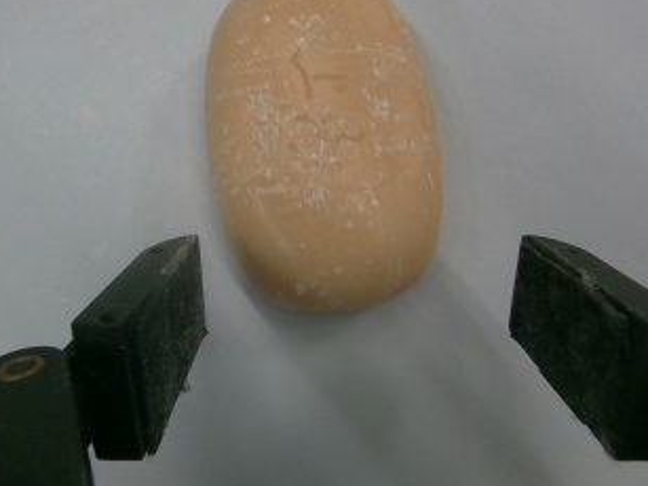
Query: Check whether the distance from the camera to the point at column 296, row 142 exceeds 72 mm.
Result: Yes
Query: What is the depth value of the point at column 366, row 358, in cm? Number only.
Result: 12.1
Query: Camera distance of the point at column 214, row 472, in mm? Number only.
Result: 116
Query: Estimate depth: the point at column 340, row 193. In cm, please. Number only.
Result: 10.3
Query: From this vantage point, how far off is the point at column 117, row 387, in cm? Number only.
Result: 6.5
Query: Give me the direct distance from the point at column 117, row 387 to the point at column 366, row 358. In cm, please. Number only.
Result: 7.0
